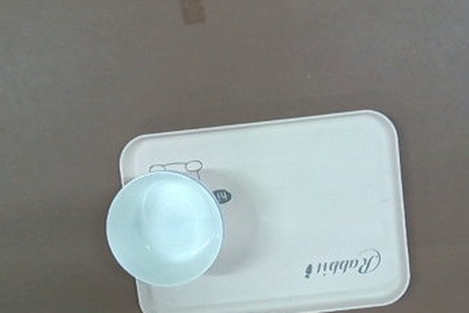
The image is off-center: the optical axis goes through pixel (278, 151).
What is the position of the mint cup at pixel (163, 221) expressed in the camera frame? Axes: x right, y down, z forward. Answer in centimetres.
[-12.6, 7.6, 57.6]
